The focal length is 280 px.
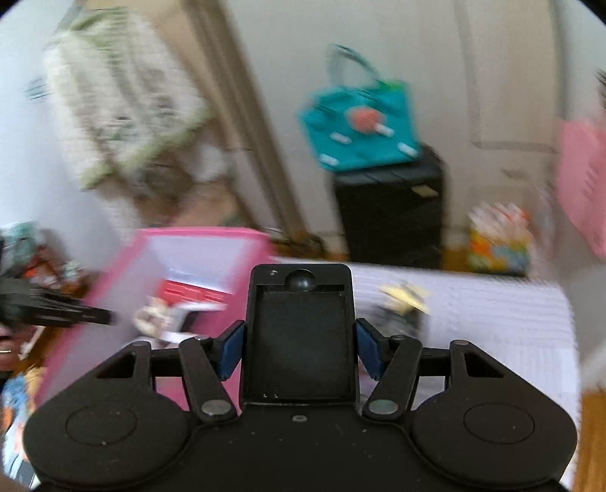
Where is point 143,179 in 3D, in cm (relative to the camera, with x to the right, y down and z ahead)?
(-84.6, -45.7, 132.9)

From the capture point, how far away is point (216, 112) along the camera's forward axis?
105.0 centimetres

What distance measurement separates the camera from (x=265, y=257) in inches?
11.21

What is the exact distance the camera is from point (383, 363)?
0.089 m

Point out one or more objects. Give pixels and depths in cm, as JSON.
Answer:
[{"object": "black rectangular case", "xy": [299, 333], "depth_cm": 12.2}, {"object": "pink box", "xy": [125, 273], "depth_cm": 33.6}]

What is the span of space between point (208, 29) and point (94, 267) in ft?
4.318

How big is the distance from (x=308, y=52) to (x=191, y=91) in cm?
46.6

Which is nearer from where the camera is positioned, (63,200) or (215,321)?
(215,321)

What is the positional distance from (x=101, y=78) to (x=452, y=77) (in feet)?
3.716

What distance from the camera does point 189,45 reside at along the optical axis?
0.812 m

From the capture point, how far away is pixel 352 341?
11.7 cm

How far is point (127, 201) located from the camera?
88.1 centimetres

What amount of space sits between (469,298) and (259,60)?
0.918 m

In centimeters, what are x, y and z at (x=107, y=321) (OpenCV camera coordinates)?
(-24.2, 7.4, 29.2)

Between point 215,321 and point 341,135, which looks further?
point 341,135

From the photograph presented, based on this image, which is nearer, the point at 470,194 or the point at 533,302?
the point at 533,302

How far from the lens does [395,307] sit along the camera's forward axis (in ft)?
0.962

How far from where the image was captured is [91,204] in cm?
122.1
